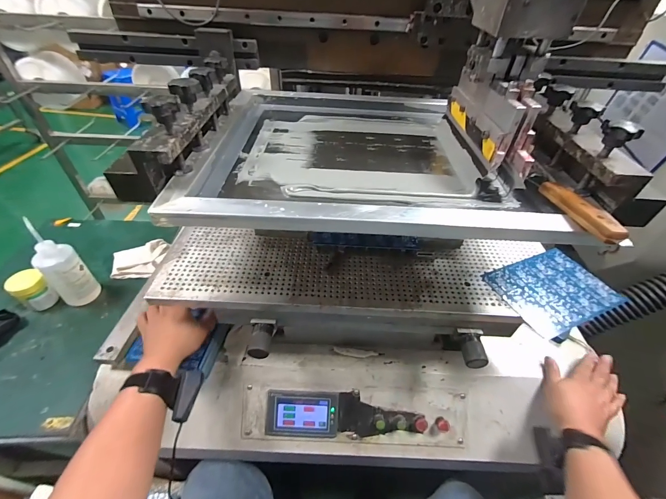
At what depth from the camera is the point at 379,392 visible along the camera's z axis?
59.0cm

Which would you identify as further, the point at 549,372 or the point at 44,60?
the point at 44,60

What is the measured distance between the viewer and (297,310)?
18.69 inches

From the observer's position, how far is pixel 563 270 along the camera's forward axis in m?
0.544

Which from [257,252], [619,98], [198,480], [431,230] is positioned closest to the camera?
[431,230]

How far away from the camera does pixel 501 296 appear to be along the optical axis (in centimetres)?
49.8

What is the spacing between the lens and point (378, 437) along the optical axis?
595mm

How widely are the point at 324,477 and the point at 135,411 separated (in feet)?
2.878

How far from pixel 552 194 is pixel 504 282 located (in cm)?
20.2

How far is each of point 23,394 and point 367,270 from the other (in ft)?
2.286

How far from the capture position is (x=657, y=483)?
906 millimetres

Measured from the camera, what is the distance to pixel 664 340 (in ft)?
3.025

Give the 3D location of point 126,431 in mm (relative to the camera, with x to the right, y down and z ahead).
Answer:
(-269, 237, 394)

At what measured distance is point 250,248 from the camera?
1.836ft

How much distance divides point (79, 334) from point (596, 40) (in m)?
1.217

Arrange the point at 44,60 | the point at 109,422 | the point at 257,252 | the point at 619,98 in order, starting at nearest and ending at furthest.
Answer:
1. the point at 109,422
2. the point at 257,252
3. the point at 619,98
4. the point at 44,60

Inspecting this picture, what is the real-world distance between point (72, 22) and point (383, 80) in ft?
3.675

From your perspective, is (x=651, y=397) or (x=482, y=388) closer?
(x=482, y=388)

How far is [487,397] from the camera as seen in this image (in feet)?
1.959

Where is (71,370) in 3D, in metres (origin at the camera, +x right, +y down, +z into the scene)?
(-0.537, 0.249, 0.620)

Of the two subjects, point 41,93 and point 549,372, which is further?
point 41,93

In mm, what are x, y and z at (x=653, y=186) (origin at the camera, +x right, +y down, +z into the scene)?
(852, -168, 803)

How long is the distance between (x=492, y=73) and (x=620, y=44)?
1.413ft
